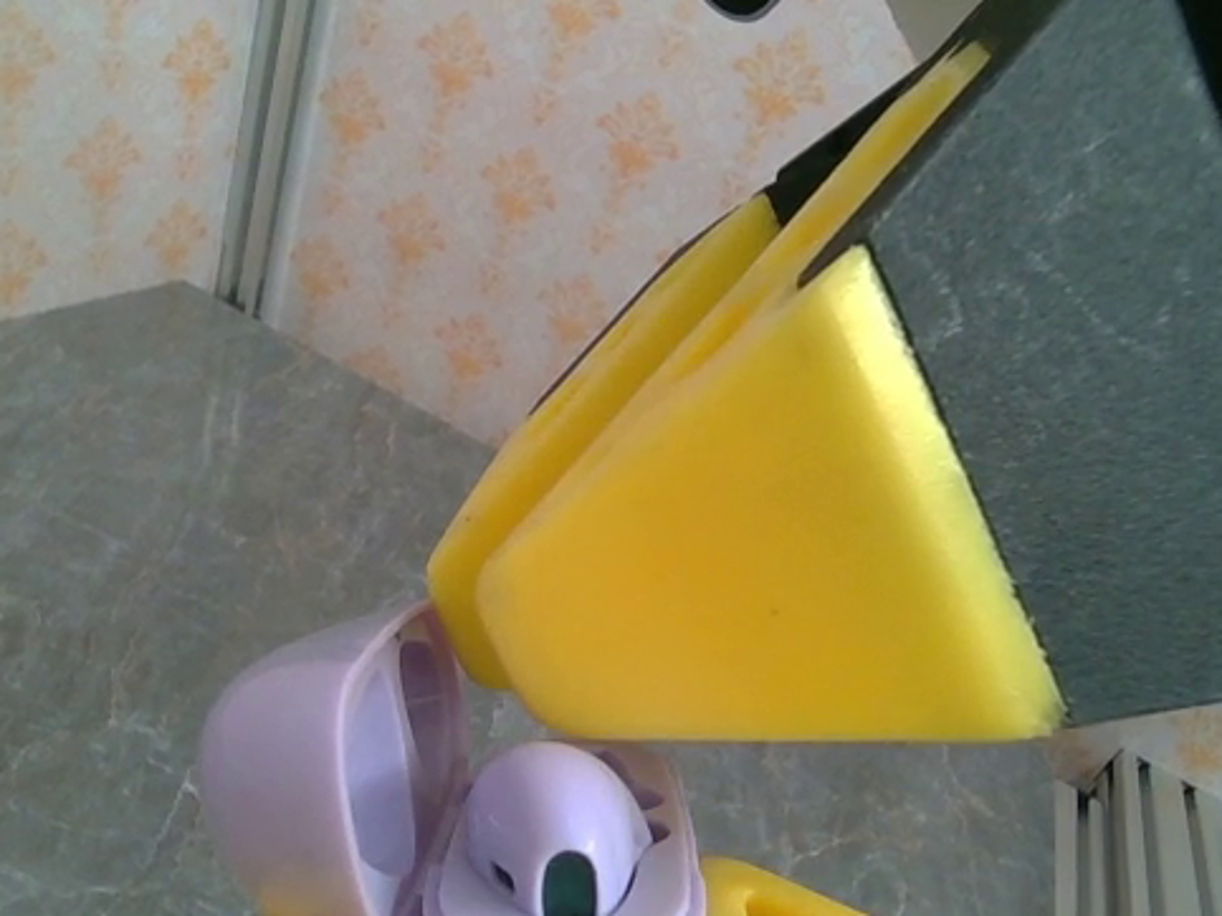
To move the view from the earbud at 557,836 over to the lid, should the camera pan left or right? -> Left.
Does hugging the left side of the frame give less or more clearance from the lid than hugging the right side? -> Less.
